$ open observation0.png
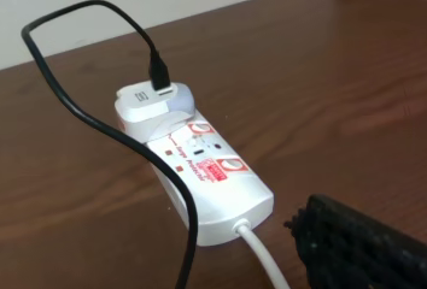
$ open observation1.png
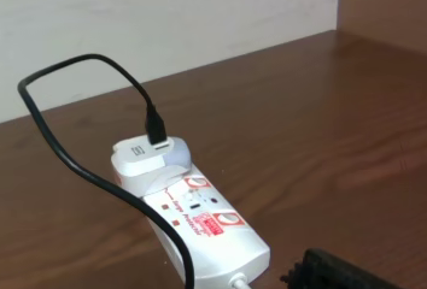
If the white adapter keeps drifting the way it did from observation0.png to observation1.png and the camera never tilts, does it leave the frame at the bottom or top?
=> Bottom.
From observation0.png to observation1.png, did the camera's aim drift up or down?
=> Up.
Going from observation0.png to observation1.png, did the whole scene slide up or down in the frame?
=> Down.
